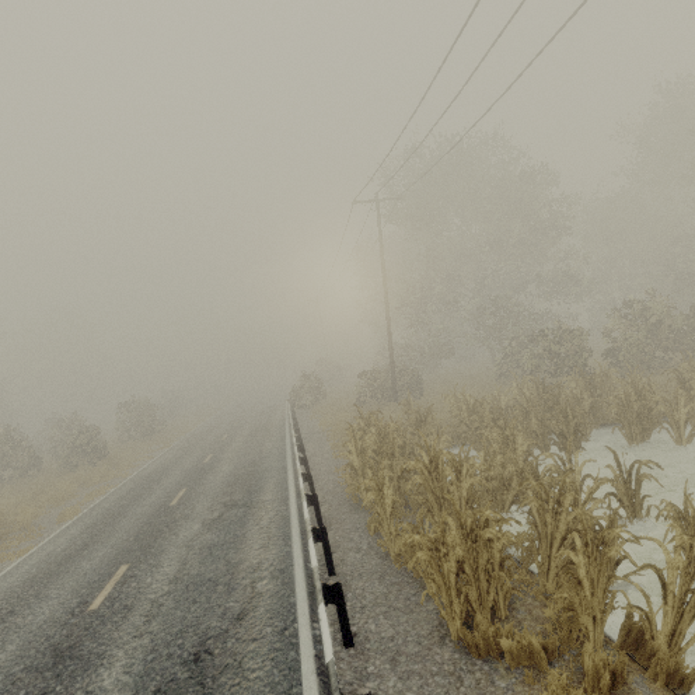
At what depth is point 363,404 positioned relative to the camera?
27.2 metres

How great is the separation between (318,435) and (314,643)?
16222 millimetres

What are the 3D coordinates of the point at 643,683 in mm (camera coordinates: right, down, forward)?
(3007, 3416, 4538)

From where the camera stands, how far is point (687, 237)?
28.2 meters

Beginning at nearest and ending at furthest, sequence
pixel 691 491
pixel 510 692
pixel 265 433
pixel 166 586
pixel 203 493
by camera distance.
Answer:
pixel 510 692
pixel 166 586
pixel 691 491
pixel 203 493
pixel 265 433

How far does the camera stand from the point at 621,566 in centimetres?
775

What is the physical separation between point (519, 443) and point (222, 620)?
7446mm

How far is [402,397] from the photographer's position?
28.0m

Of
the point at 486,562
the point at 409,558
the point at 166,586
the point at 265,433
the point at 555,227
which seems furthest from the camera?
the point at 555,227

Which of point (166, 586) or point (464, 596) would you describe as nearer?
point (464, 596)

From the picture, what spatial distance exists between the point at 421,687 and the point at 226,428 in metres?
26.9

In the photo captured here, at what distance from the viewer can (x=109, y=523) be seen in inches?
511

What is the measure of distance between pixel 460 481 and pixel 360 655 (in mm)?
3197

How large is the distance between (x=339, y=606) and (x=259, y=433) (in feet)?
64.5

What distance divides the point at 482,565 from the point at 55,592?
8454mm

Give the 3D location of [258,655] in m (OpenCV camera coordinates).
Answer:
(-1.16, 3.99, 5.73)

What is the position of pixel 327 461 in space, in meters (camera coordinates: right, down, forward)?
(-0.75, 4.17, 16.23)

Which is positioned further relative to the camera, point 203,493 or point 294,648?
point 203,493

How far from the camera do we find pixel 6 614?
830 centimetres

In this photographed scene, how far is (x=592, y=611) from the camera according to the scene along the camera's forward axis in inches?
200

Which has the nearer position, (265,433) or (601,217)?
(265,433)
